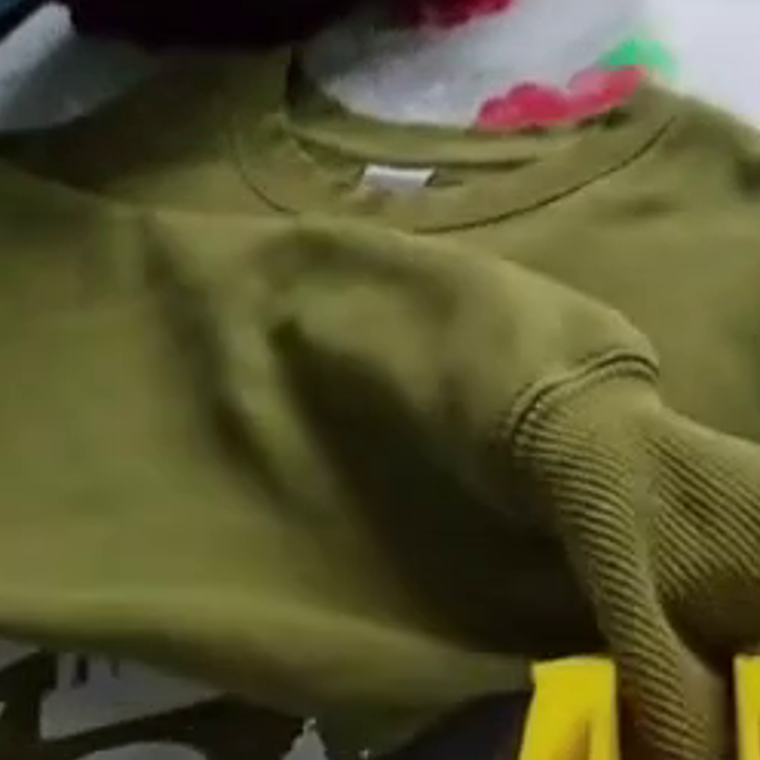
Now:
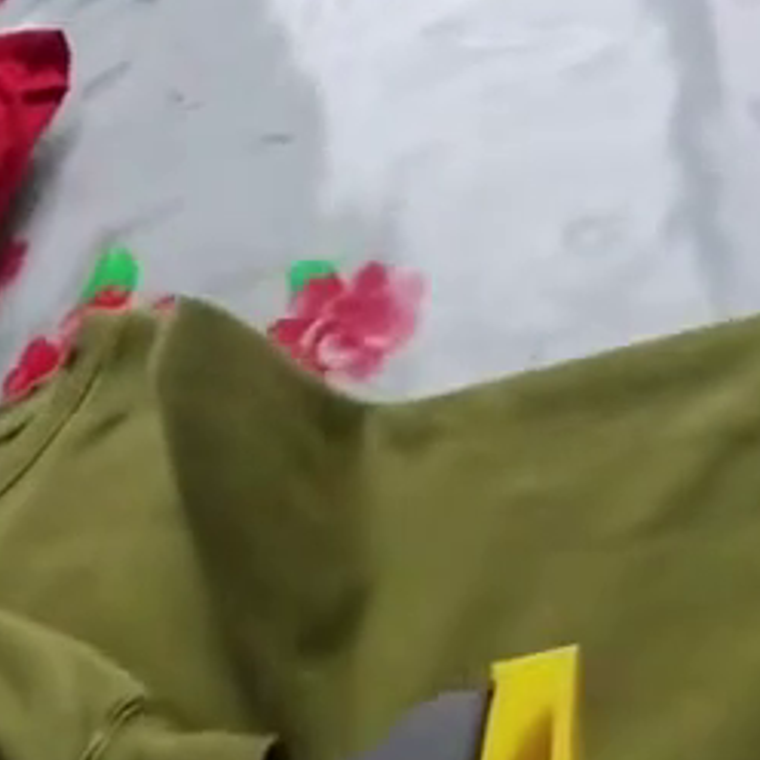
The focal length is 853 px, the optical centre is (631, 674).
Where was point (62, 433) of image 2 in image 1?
[586, 192]
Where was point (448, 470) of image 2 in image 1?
out of view
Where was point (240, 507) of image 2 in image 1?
out of view
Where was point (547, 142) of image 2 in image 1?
out of view
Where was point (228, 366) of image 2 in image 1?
out of view
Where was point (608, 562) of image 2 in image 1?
out of view
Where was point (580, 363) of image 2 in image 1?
out of view
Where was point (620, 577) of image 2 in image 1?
out of view
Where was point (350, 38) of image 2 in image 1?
out of view
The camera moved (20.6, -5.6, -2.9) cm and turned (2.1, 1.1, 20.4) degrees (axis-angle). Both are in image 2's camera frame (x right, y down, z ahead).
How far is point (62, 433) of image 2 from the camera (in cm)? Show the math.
In image 1: (586, 192)
Lens distortion: too large to triangulate
Depth by eye ≈ 39.2 cm
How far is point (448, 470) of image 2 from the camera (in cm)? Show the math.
In image 1: out of view, so can't triangulate
Depth by eye ≈ 35.0 cm
